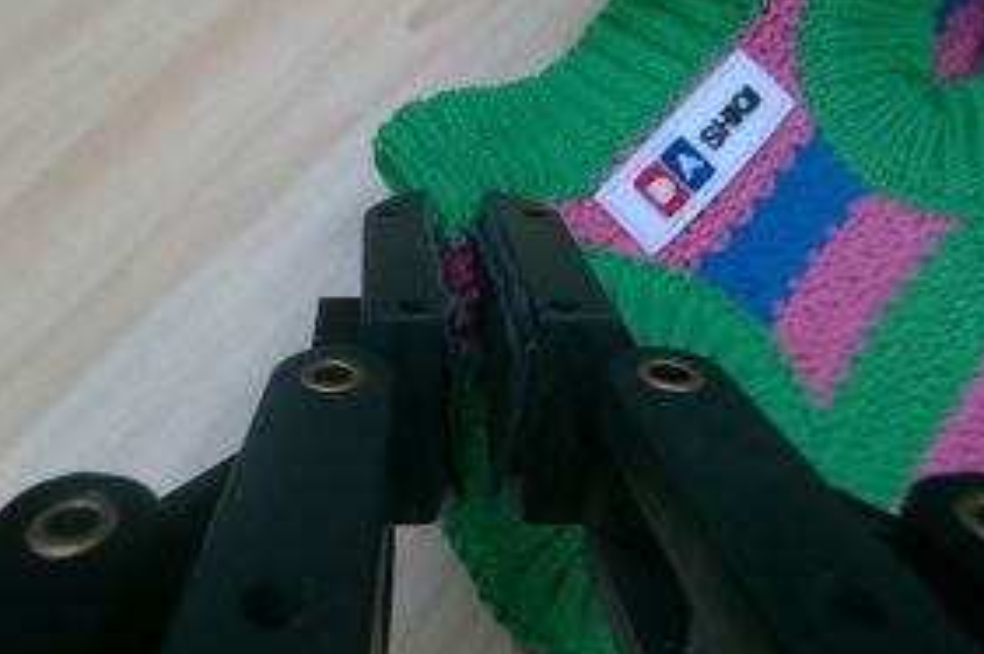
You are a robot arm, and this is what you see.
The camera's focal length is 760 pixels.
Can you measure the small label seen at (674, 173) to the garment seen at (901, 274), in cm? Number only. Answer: 4.1
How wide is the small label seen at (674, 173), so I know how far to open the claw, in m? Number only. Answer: 0.017
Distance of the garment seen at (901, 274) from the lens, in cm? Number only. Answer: 12.8
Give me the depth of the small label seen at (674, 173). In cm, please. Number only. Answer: 14.1
